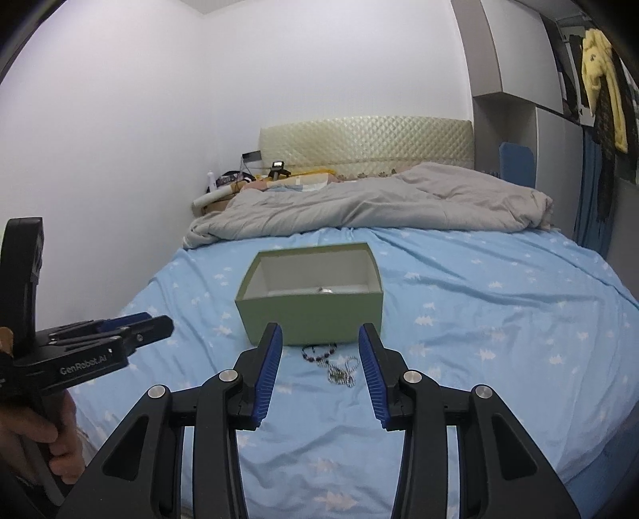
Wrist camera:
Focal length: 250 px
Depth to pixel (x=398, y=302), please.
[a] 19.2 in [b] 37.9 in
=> [a]
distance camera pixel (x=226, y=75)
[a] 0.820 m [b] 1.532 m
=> [b]
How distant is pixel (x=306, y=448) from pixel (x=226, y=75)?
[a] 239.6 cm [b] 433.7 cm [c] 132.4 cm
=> [a]
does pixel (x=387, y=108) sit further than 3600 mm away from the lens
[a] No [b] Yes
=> [a]
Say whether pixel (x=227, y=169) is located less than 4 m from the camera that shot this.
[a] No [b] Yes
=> [b]
